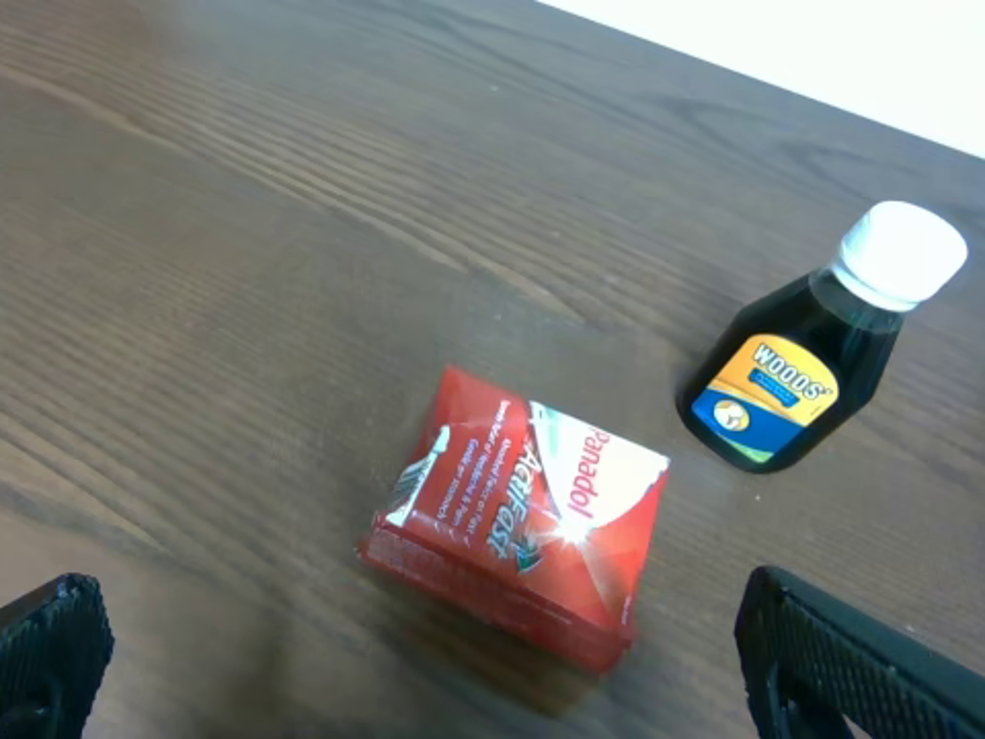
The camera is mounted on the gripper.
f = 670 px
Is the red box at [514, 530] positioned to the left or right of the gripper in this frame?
right
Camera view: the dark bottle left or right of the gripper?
right
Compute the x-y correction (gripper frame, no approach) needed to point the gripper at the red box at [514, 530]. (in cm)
right: 3.3 cm, down: 6.0 cm
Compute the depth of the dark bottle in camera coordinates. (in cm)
approx. 23.4 cm
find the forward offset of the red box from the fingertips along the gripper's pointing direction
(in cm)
approx. 8.9 cm
